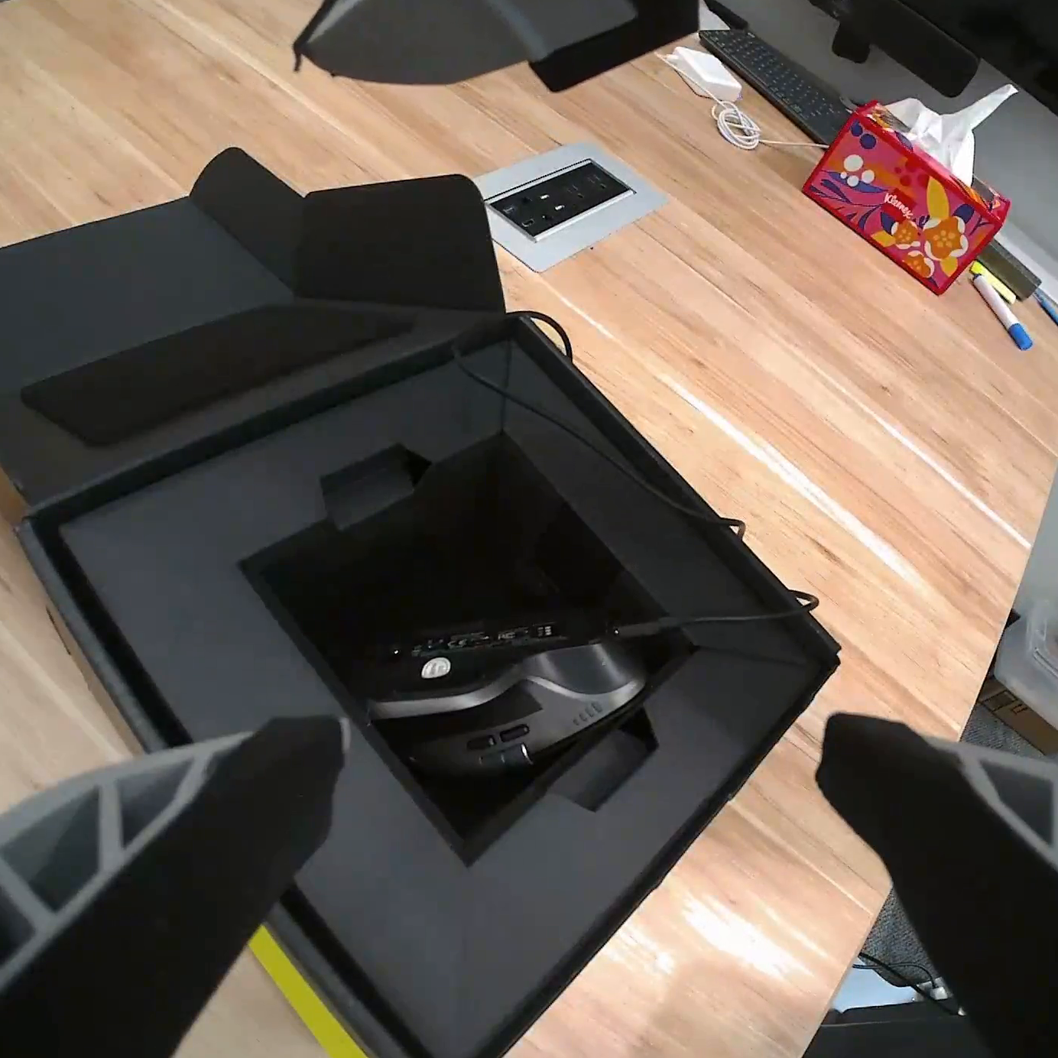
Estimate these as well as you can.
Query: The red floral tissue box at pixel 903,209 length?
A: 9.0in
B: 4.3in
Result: A
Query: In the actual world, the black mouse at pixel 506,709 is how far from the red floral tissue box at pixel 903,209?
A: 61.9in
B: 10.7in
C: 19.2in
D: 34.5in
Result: D
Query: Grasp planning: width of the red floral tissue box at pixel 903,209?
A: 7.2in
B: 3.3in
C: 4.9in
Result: C
